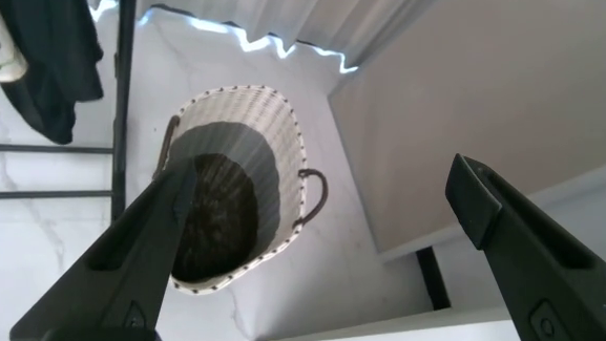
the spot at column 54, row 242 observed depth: 89.0 cm
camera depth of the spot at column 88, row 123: 107.3 cm
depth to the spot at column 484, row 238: 15.8 cm
